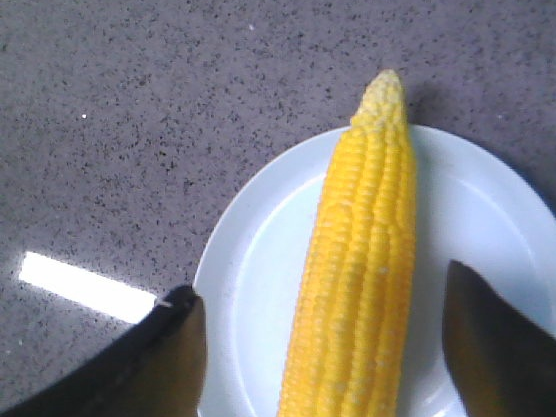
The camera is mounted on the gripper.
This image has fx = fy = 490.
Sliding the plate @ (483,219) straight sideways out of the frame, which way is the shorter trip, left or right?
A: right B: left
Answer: A
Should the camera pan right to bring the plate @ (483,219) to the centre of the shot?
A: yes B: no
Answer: A
